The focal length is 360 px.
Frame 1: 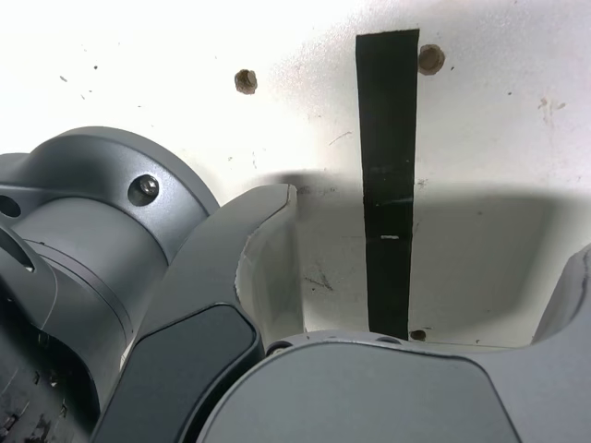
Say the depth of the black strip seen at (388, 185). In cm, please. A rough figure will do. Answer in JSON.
{"value_cm": 14}
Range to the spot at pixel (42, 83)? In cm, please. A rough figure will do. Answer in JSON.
{"value_cm": 15}
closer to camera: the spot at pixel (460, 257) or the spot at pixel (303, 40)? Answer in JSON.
{"value": "spot at pixel (303, 40)"}
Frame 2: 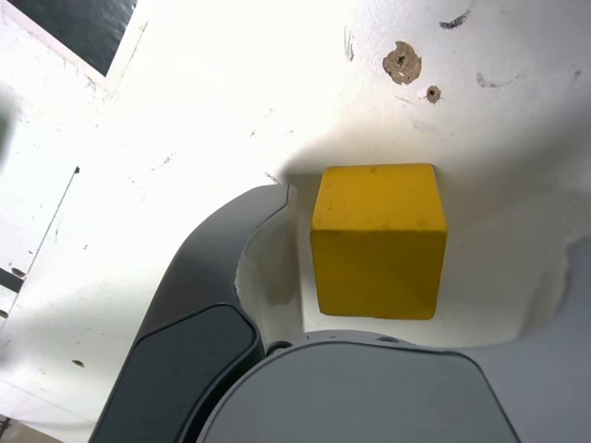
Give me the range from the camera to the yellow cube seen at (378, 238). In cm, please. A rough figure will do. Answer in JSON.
{"value_cm": 11}
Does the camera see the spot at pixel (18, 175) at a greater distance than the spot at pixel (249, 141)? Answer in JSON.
{"value": true}
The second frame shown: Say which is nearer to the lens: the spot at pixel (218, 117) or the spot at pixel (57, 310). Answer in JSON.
{"value": "spot at pixel (218, 117)"}
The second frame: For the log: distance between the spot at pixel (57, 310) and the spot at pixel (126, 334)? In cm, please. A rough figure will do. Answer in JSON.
{"value_cm": 5}
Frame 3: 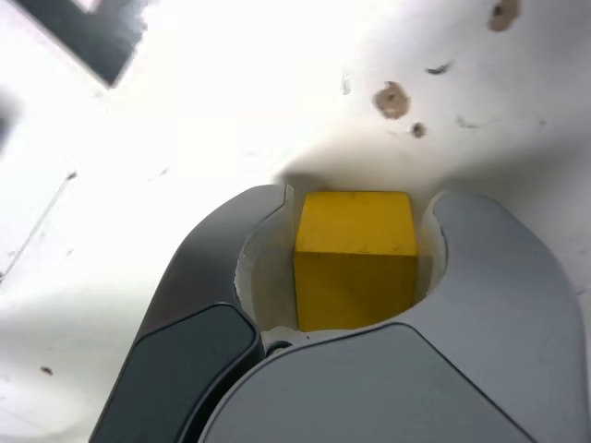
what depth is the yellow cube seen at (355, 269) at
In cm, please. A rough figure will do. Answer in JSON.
{"value_cm": 12}
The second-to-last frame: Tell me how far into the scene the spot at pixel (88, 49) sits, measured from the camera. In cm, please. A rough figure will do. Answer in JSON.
{"value_cm": 13}
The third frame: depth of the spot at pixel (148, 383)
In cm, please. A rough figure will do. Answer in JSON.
{"value_cm": 6}
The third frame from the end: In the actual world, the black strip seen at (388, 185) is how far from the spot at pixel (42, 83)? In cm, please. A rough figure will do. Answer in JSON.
{"value_cm": 15}
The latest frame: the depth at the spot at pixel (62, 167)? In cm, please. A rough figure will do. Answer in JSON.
{"value_cm": 17}
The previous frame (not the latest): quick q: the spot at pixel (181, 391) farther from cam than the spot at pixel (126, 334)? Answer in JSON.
{"value": false}
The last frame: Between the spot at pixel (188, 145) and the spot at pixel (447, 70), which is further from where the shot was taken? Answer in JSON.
{"value": "spot at pixel (188, 145)"}
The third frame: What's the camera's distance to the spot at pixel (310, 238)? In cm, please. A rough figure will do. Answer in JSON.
{"value_cm": 12}
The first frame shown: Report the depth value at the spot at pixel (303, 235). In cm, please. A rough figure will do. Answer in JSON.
{"value_cm": 17}
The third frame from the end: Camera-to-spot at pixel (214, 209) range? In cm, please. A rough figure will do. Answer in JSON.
{"value_cm": 16}
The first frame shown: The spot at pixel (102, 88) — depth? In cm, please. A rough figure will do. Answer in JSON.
{"value_cm": 14}
